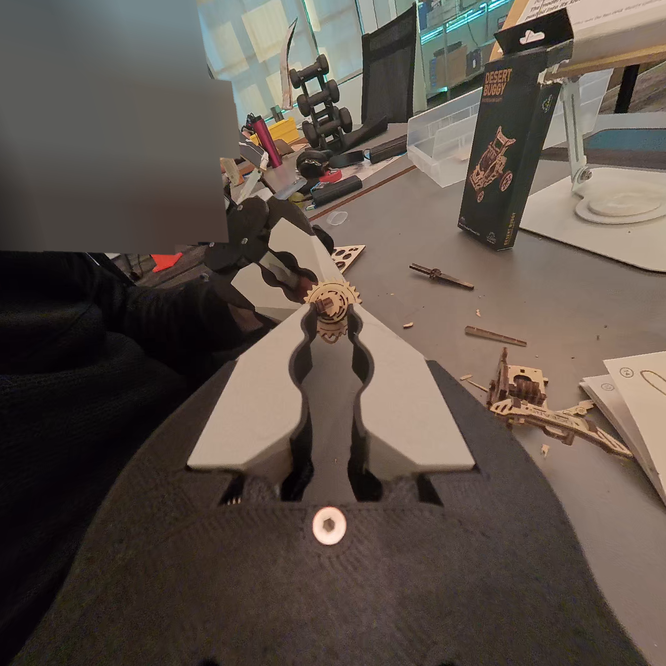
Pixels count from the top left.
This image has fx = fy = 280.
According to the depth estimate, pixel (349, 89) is 428.7 centimetres from the camera.
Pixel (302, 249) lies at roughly 19.3 centimetres from the camera.
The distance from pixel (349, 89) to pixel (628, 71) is 412.2 centimetres.
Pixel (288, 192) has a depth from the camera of 78.2 centimetres.
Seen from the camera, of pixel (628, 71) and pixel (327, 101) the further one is pixel (628, 71).
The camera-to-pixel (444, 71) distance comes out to 414.1 centimetres.
